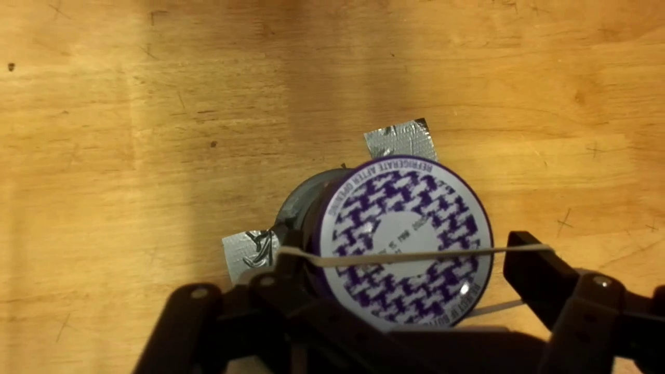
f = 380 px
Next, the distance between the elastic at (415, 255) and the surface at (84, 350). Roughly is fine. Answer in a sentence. Measured in 3D, the distance from the elastic at (415, 255) to the surface at (84, 350) is 22 centimeters.
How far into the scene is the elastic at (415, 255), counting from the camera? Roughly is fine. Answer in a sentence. The elastic at (415, 255) is at a depth of 14 centimeters.
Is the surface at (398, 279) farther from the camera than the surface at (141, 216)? no
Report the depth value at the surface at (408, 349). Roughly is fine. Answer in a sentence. The distance from the camera to the surface at (408, 349) is 8 centimeters.
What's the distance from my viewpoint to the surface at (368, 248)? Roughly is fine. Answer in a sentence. The z-distance from the camera to the surface at (368, 248) is 13 centimeters.
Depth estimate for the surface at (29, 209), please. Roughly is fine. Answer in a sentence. The camera is separated from the surface at (29, 209) by 24 centimeters.
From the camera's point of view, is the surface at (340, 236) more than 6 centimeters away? yes
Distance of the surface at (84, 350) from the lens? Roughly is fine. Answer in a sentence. In camera coordinates, the surface at (84, 350) has a depth of 24 centimeters.
